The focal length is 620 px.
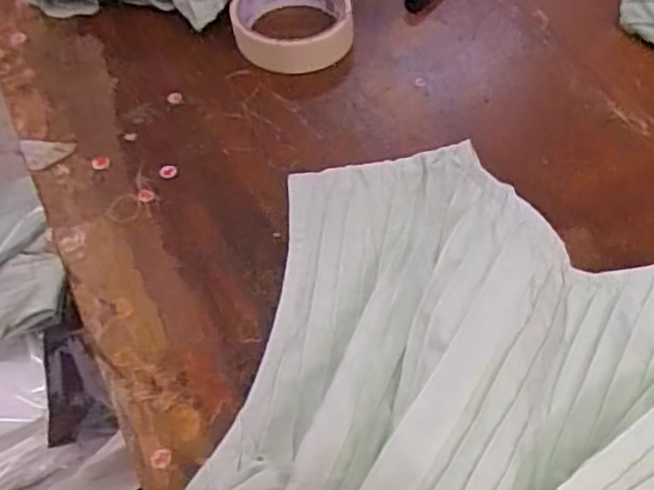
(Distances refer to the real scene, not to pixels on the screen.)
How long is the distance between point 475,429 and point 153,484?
162 mm

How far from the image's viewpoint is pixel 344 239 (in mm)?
383

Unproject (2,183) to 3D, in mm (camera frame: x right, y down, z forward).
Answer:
(-689, -120, 1486)

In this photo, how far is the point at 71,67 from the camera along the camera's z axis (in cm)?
50.3

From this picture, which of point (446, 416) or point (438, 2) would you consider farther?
point (438, 2)

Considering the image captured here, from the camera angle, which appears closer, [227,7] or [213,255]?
[213,255]

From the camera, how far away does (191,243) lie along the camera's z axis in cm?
40.8

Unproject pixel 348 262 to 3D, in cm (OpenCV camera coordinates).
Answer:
(1.4, 1.2, 37.5)

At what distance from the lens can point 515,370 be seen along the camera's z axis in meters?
0.29

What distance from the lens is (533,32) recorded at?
1.663ft

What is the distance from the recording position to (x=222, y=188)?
43.1cm

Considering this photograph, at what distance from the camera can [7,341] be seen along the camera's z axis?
1.16 m

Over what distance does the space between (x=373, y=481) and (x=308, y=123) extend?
0.905 ft

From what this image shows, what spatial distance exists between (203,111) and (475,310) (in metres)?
0.27

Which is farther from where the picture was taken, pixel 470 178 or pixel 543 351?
pixel 470 178

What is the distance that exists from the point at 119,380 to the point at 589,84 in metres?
0.39

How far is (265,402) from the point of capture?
1.054ft

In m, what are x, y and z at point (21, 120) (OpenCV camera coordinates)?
(-0.206, -0.082, 0.477)

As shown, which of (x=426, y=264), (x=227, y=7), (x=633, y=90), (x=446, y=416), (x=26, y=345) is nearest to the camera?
(x=446, y=416)

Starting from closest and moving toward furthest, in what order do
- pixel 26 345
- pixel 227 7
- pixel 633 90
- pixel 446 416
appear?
pixel 446 416 → pixel 633 90 → pixel 227 7 → pixel 26 345

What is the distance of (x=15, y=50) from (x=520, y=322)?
425mm

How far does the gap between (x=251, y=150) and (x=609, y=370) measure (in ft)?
0.91

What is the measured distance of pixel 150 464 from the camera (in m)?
0.32
